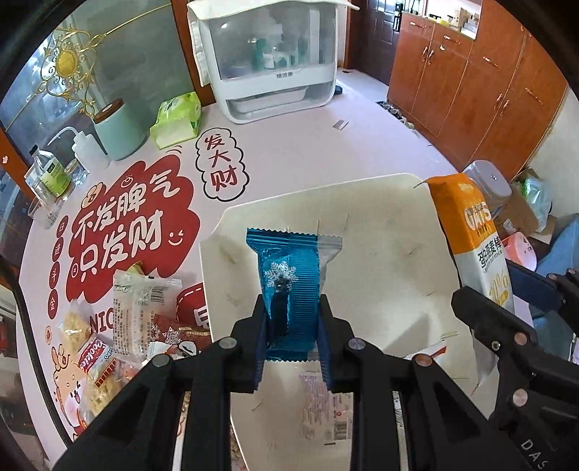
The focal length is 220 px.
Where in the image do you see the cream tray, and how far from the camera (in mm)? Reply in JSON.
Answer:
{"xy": [380, 254], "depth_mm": 267}

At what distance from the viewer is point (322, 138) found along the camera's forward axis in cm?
37.8

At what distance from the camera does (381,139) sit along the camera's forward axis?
37.7 cm

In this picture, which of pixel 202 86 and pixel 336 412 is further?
pixel 202 86

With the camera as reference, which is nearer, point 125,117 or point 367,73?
point 125,117

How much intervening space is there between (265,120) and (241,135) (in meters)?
0.067

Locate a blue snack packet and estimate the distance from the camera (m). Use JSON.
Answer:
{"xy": [290, 275], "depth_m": 0.103}

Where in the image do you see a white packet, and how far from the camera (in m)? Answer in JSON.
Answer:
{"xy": [328, 409], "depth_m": 0.161}

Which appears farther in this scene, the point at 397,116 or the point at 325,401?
the point at 397,116

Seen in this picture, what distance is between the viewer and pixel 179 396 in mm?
61

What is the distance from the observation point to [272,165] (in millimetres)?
350

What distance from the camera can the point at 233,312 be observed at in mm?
213

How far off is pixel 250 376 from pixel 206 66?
54.4cm

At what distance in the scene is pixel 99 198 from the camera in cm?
35.4

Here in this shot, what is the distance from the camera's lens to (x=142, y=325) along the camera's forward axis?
0.637ft

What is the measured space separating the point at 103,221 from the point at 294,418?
0.457 meters

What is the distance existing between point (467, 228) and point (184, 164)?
0.429 metres

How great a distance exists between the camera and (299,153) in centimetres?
35.9

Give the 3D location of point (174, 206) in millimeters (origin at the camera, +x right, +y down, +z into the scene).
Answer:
(-183, -63, 322)

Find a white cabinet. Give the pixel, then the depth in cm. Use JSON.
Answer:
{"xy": [268, 61], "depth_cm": 30.6}

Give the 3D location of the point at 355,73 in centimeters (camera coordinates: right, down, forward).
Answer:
(87.9, -224.1, 216.6)
